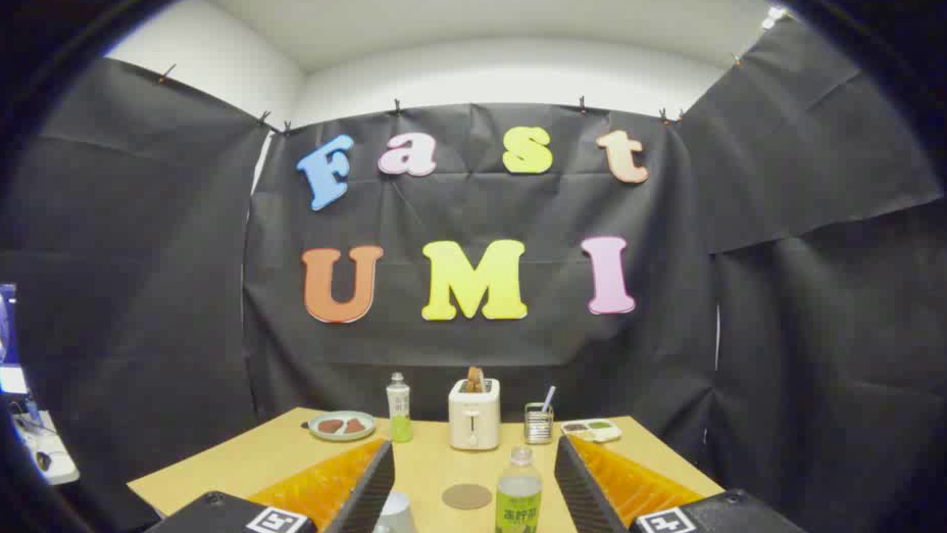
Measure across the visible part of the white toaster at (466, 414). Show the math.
Real span ≈ 12.4 cm
Edges: (448, 414), (499, 414)
Span in pixels = 499 - 448 = 51 px
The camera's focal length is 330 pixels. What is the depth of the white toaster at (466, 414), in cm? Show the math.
Depth = focal length × real span / span in pixels = 330 × 12.4 / 51 = 80.2 cm
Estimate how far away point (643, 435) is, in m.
0.757
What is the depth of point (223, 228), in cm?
99.7
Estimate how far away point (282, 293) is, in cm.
111.7
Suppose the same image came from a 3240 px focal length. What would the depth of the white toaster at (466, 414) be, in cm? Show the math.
Depth = focal length × real span / span in pixels = 3240 × 12.4 / 51 = 787.8 cm
